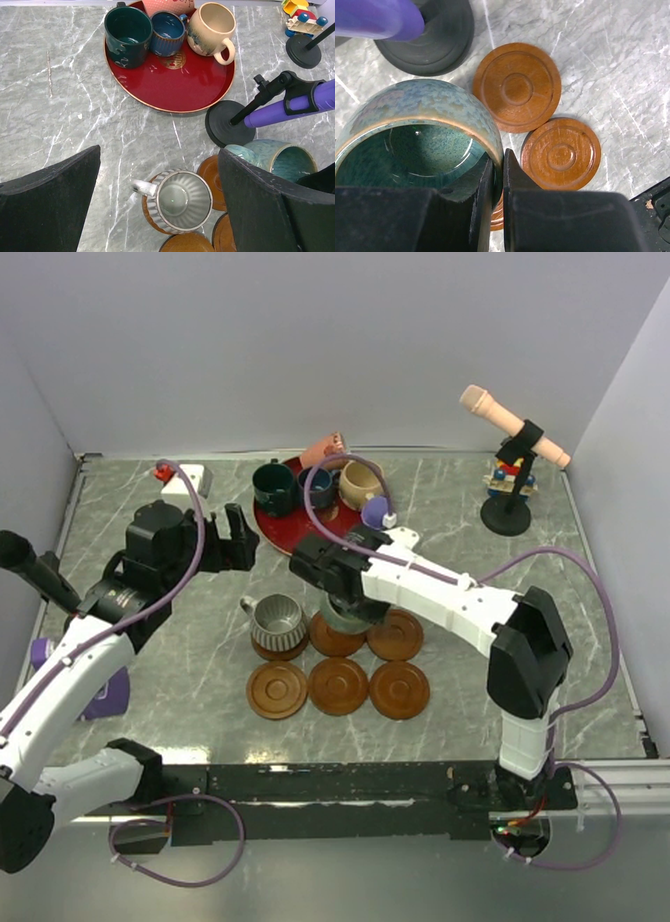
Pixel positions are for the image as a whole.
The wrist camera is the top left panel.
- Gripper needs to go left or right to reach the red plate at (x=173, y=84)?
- right
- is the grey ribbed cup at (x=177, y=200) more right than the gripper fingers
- yes
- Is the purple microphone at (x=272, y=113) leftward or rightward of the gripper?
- right
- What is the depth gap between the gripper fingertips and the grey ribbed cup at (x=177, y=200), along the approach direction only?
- 5.3 centimetres
